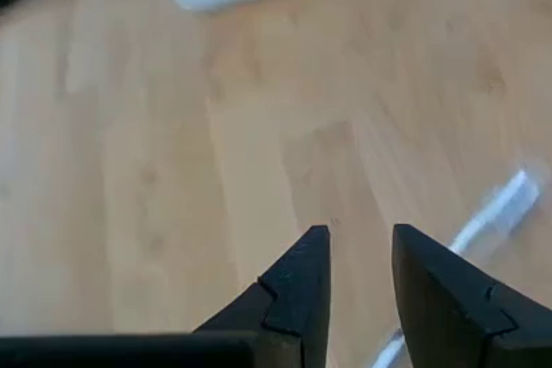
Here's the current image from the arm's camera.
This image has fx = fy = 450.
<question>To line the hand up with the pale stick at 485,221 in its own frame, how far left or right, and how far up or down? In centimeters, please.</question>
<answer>7.6 to the right; 5.1 down</answer>
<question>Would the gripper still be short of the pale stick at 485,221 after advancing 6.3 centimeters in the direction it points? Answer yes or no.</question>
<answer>Yes</answer>
